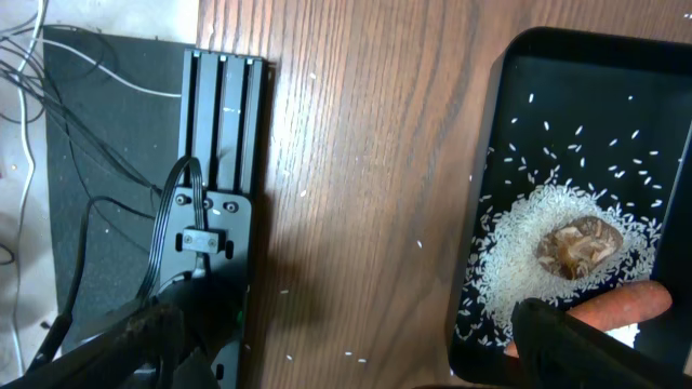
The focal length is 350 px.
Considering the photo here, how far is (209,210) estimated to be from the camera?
26.4 cm

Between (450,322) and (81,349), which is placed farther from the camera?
(450,322)

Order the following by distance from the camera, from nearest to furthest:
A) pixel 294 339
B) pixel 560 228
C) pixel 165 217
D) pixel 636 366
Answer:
pixel 636 366, pixel 165 217, pixel 560 228, pixel 294 339

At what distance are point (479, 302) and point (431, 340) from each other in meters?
0.056

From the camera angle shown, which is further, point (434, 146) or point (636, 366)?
point (434, 146)

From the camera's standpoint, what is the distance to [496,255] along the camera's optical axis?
296 millimetres

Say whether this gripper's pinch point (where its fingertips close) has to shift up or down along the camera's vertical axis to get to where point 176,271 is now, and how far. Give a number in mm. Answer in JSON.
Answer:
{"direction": "down", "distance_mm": 26}

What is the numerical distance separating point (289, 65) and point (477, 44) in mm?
146

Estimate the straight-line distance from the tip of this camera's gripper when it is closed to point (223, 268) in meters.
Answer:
0.202

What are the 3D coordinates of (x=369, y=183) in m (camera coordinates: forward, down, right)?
(0.289, -0.010, 0.017)

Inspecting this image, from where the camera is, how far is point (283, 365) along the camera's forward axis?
0.322 meters

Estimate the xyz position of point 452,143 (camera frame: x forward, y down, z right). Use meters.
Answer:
(0.282, -0.042, 0.083)

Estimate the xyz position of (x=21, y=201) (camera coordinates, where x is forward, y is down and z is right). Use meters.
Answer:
(0.297, 0.006, -0.281)

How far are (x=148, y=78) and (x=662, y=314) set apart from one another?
461mm

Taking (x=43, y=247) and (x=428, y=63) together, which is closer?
(x=428, y=63)

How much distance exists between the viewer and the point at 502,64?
0.829 feet

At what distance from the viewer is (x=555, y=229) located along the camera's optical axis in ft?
0.953

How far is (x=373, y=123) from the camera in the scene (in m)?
0.280

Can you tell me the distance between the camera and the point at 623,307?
278 millimetres

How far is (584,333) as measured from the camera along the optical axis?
7.4cm

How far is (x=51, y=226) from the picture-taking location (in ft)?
0.991

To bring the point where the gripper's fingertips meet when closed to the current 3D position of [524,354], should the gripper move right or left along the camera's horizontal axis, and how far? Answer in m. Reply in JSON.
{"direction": "right", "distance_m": 0.046}

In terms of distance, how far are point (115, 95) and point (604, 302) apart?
0.433 metres

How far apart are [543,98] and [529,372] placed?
24.4cm

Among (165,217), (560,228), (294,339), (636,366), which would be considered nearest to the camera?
(636,366)

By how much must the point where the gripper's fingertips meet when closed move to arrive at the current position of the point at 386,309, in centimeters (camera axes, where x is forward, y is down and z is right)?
(21.5, 6.8, 3.4)

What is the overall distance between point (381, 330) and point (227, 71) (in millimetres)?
248
